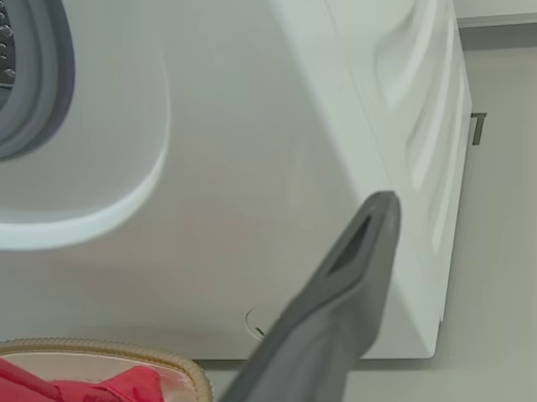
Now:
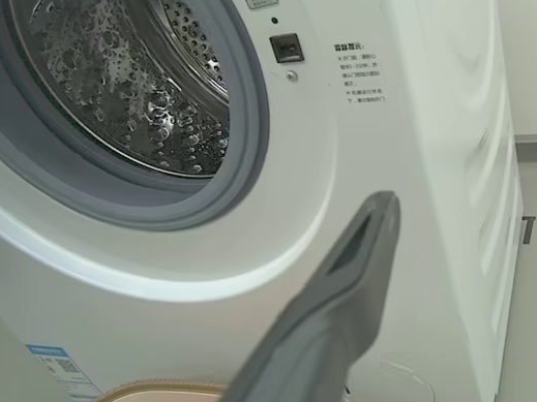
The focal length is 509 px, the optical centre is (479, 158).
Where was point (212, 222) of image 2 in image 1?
[31, 151]
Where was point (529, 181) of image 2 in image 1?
[476, 72]
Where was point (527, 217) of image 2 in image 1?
[476, 114]
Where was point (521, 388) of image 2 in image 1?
[470, 310]
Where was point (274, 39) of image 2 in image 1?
out of view
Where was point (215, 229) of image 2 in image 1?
[41, 159]
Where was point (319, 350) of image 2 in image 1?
on the gripper
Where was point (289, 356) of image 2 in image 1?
on the gripper
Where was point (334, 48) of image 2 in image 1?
out of view
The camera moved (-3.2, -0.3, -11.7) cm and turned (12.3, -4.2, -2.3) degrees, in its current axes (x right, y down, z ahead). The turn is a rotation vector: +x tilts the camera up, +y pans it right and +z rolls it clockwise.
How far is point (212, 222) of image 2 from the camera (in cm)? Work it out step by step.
In image 1: (31, 151)
Lens distortion: too large to triangulate
Estimated depth ≈ 47.0 cm
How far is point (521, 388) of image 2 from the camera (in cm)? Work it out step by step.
In image 1: (470, 310)
Lens distortion: small
Corrected for the turn = (470, 310) rotated by (-12.3, 4.2, 2.3) degrees = (499, 440)
Parallax in y = 440 − 388 = 52 px
Pixels from centre = 440 − 158 = 282 px
Depth = (focal length × move down − pixels from centre × move ahead) ÷ parallax = (509 × (-0.3) − 282 × (-11.7)) ÷ 52 = (-152.7 − (-3299.4)) ÷ 52 = 3146.7 ÷ 52 = 60.5 cm
